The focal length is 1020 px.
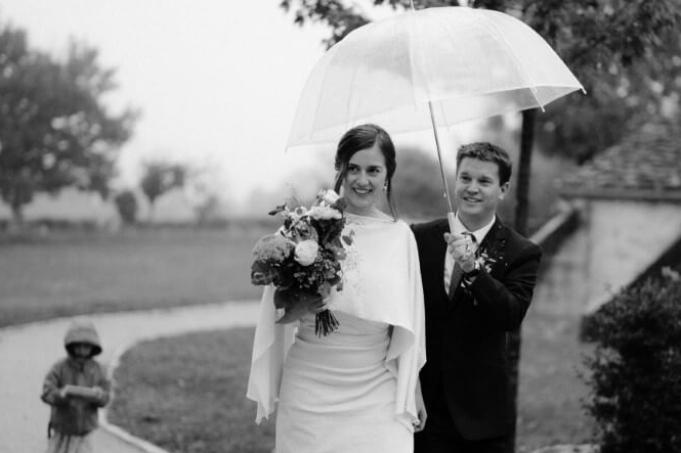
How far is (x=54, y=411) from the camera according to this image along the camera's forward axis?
26.9 feet

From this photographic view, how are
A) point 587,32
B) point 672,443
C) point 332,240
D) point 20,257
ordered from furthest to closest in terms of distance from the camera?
point 20,257 > point 587,32 > point 672,443 > point 332,240

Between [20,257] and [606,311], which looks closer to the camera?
[606,311]

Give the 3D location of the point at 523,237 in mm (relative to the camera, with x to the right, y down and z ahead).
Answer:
(963, 59, 5299)

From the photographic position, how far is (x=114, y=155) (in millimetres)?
45383

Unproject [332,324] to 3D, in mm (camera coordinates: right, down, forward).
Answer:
(-35, 442, 4593)

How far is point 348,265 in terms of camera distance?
4.70 metres

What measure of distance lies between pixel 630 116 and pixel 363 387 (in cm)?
2999

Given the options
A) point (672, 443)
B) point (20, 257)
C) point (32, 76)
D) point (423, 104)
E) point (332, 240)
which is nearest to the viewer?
point (332, 240)

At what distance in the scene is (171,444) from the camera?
1174 centimetres

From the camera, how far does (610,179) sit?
844 inches

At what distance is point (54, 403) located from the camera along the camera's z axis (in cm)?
805

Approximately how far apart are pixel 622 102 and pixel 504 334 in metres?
28.7

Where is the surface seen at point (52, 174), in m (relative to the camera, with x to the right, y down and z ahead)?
(-10.94, -1.98, 40.00)

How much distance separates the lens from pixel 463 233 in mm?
4758

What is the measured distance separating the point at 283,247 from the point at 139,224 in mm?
42702

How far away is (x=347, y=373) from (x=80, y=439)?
420cm

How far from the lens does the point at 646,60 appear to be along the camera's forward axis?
10.6 m

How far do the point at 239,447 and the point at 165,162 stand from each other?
168ft

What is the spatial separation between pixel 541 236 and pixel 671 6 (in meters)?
14.3

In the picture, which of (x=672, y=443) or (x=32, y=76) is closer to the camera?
(x=672, y=443)

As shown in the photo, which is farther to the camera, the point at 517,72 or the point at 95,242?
the point at 95,242

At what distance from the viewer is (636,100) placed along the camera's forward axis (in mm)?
32628
